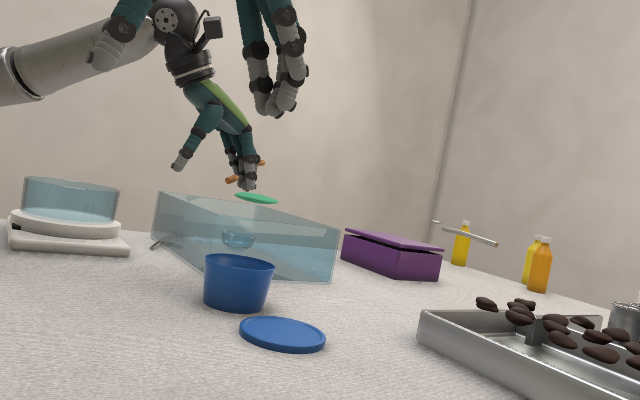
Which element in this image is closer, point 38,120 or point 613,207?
point 38,120

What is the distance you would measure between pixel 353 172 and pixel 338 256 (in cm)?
138.3

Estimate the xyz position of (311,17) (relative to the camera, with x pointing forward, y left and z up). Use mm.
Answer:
(2399, 43, 924)

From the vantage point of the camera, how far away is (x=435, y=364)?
570 millimetres

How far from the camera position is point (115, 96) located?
1937 millimetres

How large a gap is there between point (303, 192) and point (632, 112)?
1.602 m

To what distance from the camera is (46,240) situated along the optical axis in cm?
75.4

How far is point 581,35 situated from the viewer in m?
2.427

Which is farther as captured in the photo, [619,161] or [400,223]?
[400,223]

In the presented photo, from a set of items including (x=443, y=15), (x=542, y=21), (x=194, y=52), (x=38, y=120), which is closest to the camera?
(x=194, y=52)

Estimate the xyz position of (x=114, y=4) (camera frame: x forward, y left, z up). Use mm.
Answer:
(1892, 820, 780)

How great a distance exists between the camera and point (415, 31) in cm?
280.2

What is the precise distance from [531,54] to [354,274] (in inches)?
84.34

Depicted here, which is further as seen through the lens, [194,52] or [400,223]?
[400,223]

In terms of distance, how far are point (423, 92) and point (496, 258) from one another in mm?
1076

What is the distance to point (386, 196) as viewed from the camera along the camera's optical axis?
2.840 m

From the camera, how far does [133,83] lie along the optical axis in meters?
1.969

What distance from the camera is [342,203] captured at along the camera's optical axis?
266.1cm

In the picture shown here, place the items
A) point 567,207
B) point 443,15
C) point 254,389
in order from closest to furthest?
point 254,389, point 567,207, point 443,15

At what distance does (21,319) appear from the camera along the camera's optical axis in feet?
1.554

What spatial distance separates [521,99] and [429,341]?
238.0cm

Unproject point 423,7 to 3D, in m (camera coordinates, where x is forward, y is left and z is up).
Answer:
(2.813, -0.614, 1.142)

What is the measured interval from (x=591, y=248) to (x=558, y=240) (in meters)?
0.163
